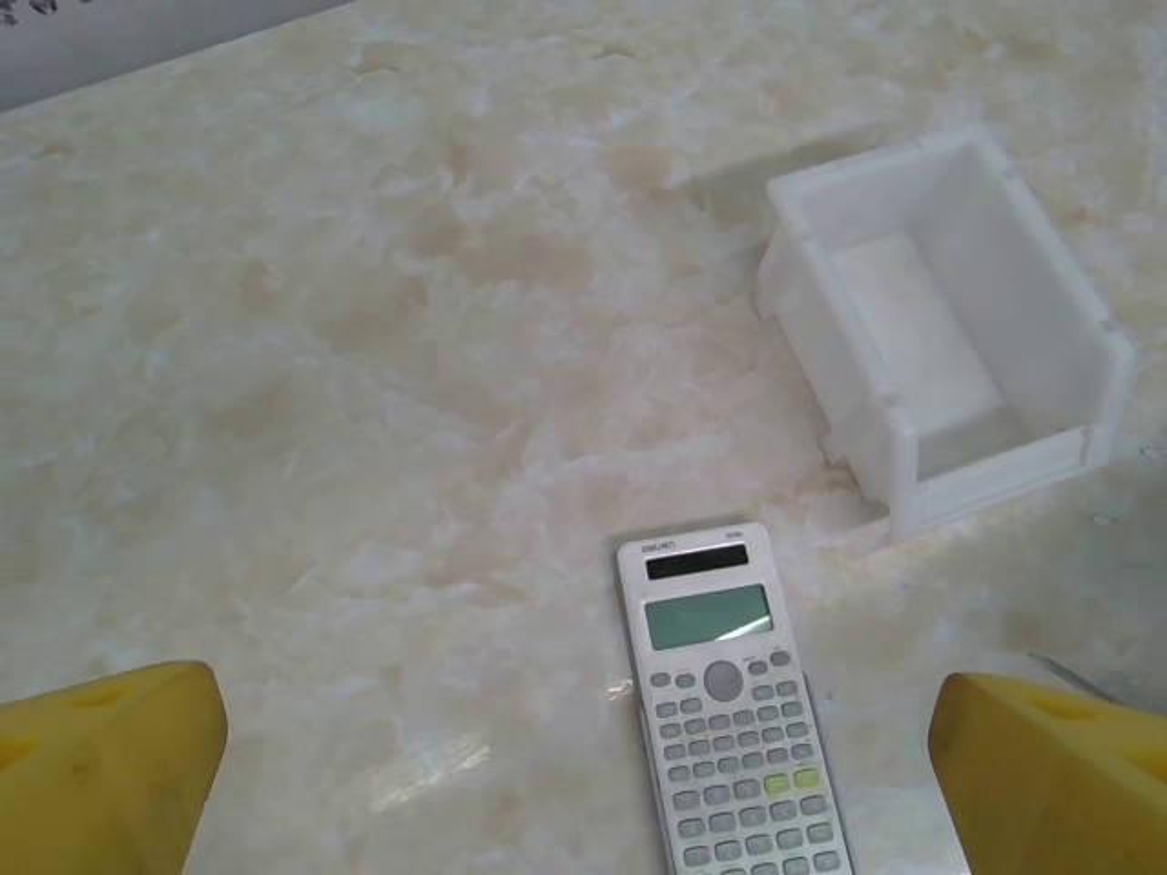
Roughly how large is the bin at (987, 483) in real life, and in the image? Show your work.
Actual size ≈ 18.5 cm
Opposite edges: (862, 156), (1023, 493)
Apparent size = √((1023 - 862)² + (493 - 156)²) = 373 px
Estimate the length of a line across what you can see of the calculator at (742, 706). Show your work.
Actual size ≈ 8.0 cm
Opposite edges: (641, 725), (808, 695)
Apparent size = √((808 - 641)² + (725 - 695)²) = 170 px
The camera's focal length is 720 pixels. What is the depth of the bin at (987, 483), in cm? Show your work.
Distance = focal length × actual size / apparent size = 720 × 18.5 / 373 = 35.7 cm
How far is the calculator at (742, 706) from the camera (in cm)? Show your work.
Distance = focal length × actual size / apparent size = 720 × 8.0 / 170 = 33.9 cm
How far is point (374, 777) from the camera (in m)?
0.341
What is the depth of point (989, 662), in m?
0.354
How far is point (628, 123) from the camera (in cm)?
45.9
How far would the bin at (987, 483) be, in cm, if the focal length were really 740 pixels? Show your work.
Distance = focal length × actual size / apparent size = 740 × 18.5 / 373 = 36.7 cm
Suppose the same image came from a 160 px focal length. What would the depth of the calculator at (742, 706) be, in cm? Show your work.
Distance = focal length × actual size / apparent size = 160 × 8.0 / 170 = 7.5 cm
